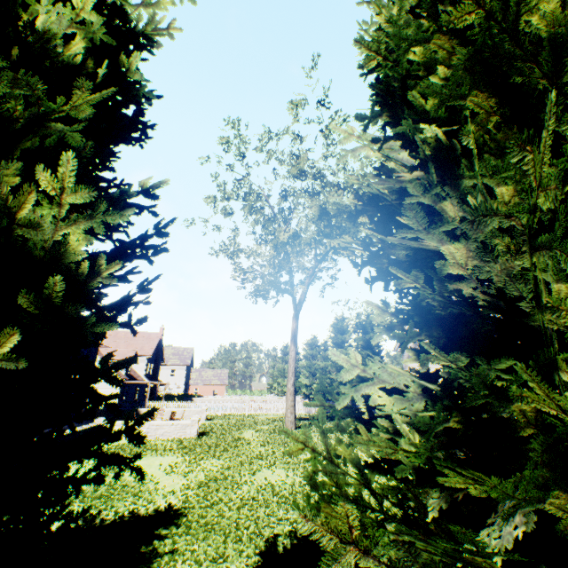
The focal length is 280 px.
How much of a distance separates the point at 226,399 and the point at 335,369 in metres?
22.4

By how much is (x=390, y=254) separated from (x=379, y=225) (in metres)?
1.38

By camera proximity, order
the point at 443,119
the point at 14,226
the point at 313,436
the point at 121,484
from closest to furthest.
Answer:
the point at 14,226, the point at 443,119, the point at 121,484, the point at 313,436

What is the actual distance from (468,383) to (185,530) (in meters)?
8.29

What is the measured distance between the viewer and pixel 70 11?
2.15 meters

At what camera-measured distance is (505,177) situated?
7.29 feet

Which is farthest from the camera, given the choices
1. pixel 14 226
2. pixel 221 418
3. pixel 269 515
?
pixel 221 418

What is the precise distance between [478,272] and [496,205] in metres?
0.63

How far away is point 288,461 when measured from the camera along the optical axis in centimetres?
1184

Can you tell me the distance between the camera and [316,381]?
4972 centimetres

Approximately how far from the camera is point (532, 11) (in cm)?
194

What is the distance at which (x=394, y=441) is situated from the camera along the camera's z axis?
2.89m

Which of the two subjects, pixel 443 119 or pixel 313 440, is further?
pixel 313 440

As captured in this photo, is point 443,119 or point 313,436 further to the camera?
point 313,436

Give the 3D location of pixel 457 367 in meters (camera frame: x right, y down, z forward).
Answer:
(1.23, 0.60, 2.02)

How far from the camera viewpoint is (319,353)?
52.2 m

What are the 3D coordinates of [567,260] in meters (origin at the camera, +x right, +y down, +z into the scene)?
(1.14, -0.09, 1.14)

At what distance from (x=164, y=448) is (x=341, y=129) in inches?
588

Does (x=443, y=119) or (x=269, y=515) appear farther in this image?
(x=269, y=515)

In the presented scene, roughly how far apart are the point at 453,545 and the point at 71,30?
4210 millimetres

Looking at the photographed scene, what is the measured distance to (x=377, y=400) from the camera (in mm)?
3021

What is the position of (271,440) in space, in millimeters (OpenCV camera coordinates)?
(-702, 8541, 15484)

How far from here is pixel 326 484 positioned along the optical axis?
8.18 ft
